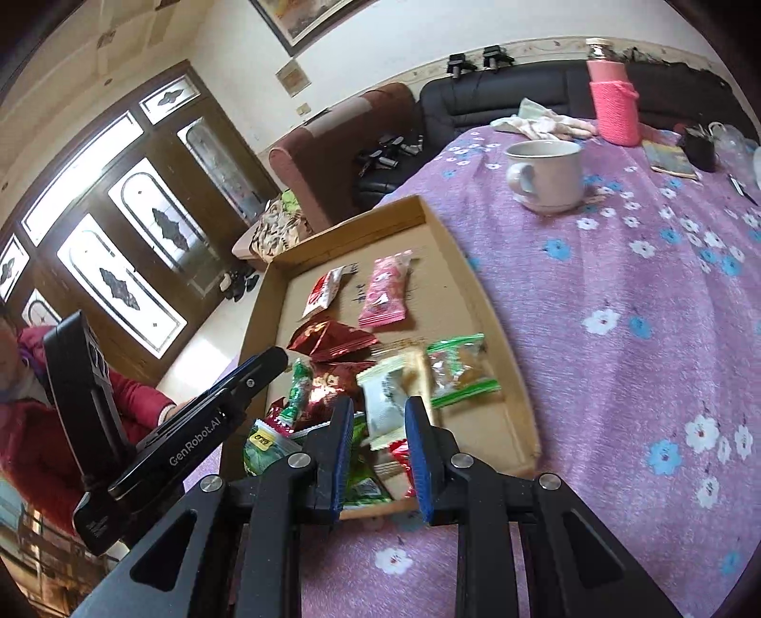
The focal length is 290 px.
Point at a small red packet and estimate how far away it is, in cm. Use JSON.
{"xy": [326, 340], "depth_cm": 22.4}
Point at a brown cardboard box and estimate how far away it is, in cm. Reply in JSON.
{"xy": [447, 303], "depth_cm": 23.5}
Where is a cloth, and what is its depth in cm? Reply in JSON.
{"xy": [535, 121], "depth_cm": 35.5}
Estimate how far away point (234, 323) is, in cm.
232.0
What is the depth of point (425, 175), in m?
0.428
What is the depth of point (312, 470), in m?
0.075
